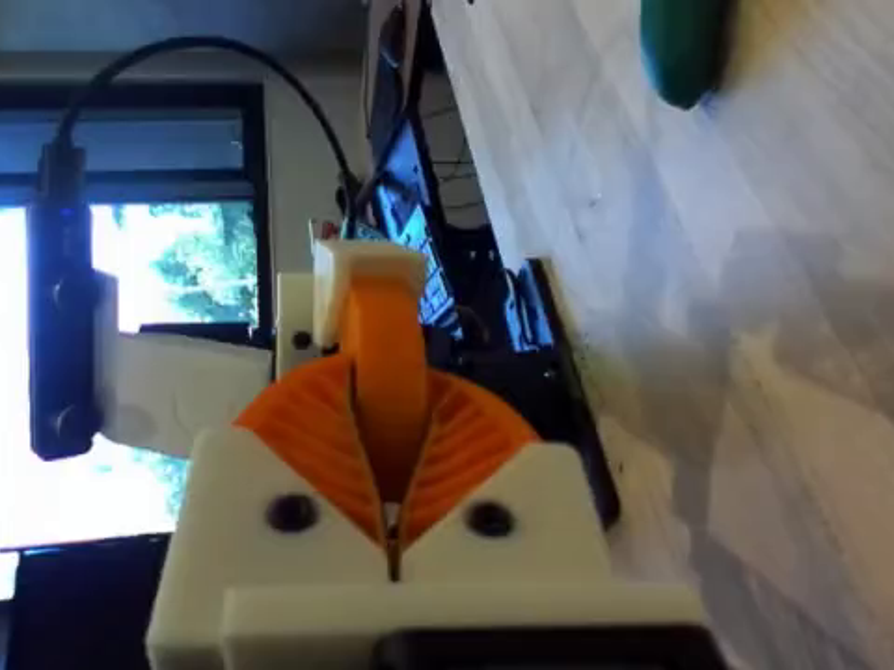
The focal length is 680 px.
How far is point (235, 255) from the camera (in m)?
2.986
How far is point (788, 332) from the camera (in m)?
0.258
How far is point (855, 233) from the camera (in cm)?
22.6
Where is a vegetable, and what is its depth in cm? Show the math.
Position in the image: (688, 47)
Endpoints: (645, 54), (727, 54)
Apparent size = 727 - 645 = 82 px
Actual size: about 3.3 cm
Depth = focal length * actual size / apparent size = 680 * 3.3 / 82 = 27.4 cm
